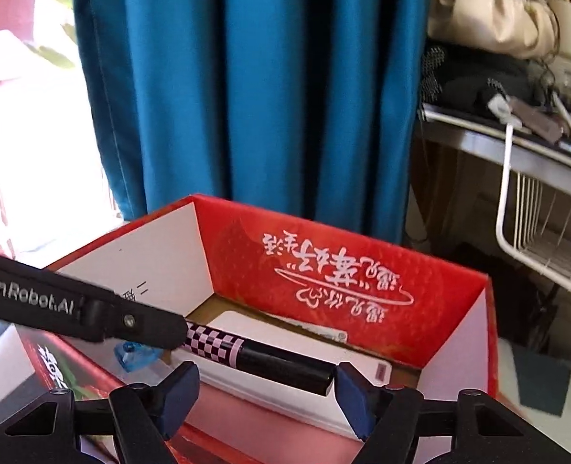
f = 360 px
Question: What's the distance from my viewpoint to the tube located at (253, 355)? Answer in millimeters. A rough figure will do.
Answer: Along the camera's viewing axis, the tube located at (253, 355) is 142 mm out.

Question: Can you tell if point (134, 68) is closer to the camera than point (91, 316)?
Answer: No

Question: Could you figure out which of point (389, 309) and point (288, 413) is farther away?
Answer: Between point (389, 309) and point (288, 413), the greater distance from the camera belongs to point (389, 309).

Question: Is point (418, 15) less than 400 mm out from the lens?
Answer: Yes

